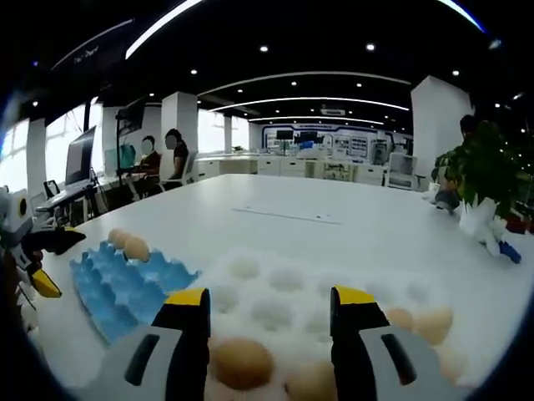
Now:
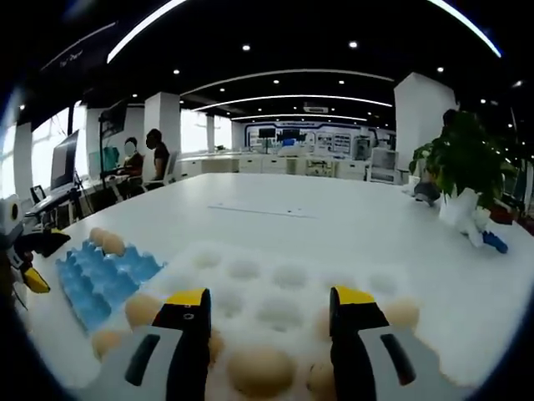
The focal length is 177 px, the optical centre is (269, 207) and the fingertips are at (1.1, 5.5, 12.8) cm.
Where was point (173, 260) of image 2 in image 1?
[209, 269]
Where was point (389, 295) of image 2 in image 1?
[419, 302]
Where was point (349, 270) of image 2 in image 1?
[372, 276]
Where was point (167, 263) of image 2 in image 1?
[201, 272]
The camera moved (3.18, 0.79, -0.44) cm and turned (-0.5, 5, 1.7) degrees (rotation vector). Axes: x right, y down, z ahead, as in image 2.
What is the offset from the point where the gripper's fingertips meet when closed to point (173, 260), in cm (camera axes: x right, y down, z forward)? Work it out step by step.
In image 1: (209, 269)
Lens distortion: too large to triangulate
Estimated depth ≈ 19.7 cm
Right of the camera ≈ -12.4 cm
Down from the camera ≈ 6.8 cm
From the fingertips = (right, down, depth) − fingertips = (-12.4, 6.8, 19.7) − (1.1, 5.5, 12.8) = (-13.5, 1.3, 6.9) cm
Is that point where the fingertips would close? no
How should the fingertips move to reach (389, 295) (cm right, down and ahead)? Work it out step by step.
In image 1: (419, 302)
Lens distortion: too large to triangulate
Estimated depth ≈ 13.8 cm
Right of the camera ≈ 12.6 cm
Down from the camera ≈ 9.3 cm
From the fingertips = (right, down, depth) − fingertips = (12.6, 9.3, 13.8) − (1.1, 5.5, 12.8) = (11.5, 3.8, 1.0) cm
Is that point where the fingertips would close? no
